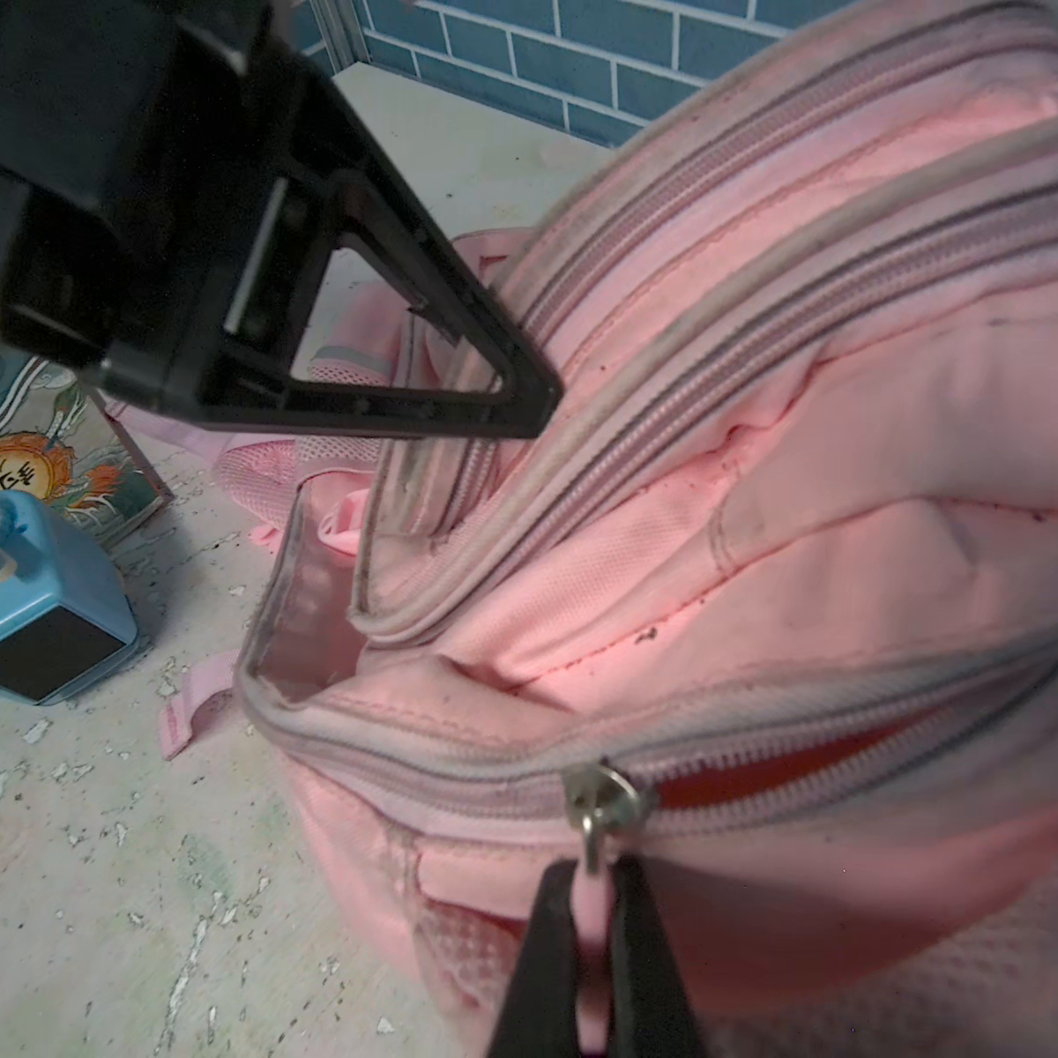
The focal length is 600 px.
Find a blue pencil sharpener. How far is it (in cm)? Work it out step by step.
Location: (26, 622)
Endpoints: (13, 491), (35, 704)
Apparent span = sqrt((35 - 13)^2 + (704 - 491)^2) = 214 px
True span ≈ 9.8 cm
Distance = focal length * true span / apparent span = 600 * 9.8 / 214 = 27.5 cm
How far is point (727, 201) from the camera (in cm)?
13.5
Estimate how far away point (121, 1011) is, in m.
0.240
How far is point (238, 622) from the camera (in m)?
0.323
